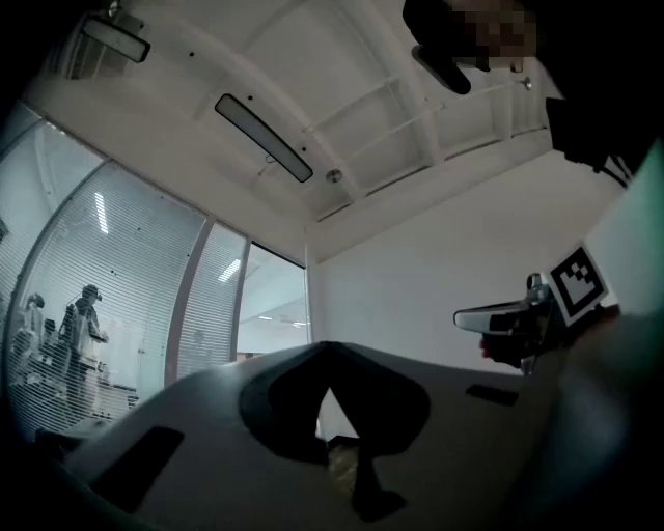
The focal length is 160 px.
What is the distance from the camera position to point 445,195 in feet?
5.804

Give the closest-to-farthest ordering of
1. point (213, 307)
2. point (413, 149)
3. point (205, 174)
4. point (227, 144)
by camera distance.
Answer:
1. point (213, 307)
2. point (205, 174)
3. point (227, 144)
4. point (413, 149)

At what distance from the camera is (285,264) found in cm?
201.2

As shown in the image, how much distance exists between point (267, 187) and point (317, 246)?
1275 mm

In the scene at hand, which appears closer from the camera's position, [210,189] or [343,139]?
[210,189]

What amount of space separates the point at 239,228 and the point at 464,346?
248.0 cm

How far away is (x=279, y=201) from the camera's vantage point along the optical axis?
2276mm

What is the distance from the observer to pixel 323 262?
2.434 m

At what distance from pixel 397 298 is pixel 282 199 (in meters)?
2.221

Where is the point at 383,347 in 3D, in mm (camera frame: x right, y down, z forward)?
(538, 878, 1491)

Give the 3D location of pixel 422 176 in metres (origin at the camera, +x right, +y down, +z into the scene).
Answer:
(1.440, -1.403, 2.094)

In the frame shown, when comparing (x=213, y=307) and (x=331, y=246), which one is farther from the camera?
(x=331, y=246)

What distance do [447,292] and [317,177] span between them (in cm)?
247.4

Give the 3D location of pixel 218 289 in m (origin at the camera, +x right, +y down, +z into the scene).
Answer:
(-0.920, 0.204, 1.096)

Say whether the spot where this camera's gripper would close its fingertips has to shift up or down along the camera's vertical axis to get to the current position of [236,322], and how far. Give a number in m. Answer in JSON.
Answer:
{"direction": "down", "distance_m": 0.412}

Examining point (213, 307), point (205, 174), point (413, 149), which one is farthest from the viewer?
point (413, 149)

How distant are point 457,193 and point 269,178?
279.9 cm

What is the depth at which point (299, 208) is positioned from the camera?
2.702 m

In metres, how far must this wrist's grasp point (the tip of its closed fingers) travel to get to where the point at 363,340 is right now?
1.755

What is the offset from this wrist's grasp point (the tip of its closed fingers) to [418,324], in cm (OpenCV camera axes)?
(85.5, 54.1, 128.3)

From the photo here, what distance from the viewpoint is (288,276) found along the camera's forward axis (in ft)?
6.875

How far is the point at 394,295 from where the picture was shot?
1642mm

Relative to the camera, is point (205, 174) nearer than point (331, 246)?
Yes

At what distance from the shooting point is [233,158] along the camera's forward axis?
1717 mm

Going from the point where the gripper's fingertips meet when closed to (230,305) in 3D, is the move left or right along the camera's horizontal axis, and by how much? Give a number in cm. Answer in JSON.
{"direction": "left", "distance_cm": 84.3}

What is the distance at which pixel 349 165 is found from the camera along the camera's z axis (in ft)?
7.349

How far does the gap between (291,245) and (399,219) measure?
1574 millimetres
